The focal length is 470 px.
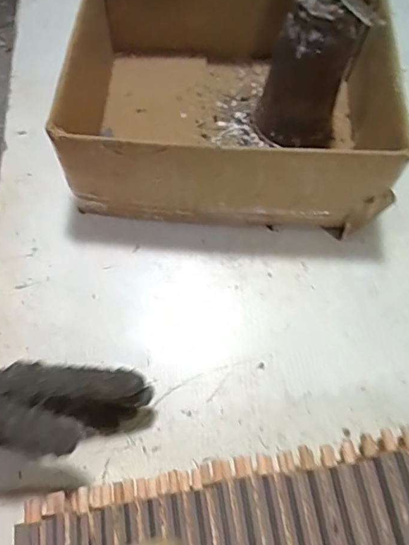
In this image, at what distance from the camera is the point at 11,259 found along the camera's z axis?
0.484 meters

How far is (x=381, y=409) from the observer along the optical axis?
1.434 feet

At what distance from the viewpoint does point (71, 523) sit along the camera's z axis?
1.151 ft

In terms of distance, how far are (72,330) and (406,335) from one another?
12.74 inches

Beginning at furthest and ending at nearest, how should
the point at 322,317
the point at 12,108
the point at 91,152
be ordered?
the point at 12,108 → the point at 322,317 → the point at 91,152

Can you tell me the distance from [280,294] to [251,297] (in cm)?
3.0

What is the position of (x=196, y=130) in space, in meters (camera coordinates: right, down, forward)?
(-0.010, -0.168, 0.555)

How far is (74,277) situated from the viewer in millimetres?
480

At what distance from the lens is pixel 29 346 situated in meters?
0.448

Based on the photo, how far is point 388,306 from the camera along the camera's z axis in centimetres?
47.9

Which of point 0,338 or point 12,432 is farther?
point 0,338

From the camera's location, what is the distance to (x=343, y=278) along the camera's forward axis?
19.27 inches

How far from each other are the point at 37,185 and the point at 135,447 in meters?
0.302

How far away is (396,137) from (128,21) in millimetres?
332

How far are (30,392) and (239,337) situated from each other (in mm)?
200

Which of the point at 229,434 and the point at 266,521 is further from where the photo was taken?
the point at 229,434

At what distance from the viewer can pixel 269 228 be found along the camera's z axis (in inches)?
20.11

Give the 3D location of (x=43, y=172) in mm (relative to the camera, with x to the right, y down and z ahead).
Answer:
(-182, -113, 528)

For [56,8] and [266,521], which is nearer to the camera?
[266,521]

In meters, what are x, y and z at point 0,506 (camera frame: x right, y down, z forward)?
(-0.170, 0.195, 0.394)

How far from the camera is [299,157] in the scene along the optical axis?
398mm

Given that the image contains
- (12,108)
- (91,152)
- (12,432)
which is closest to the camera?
(12,432)

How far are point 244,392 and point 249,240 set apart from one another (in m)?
0.160
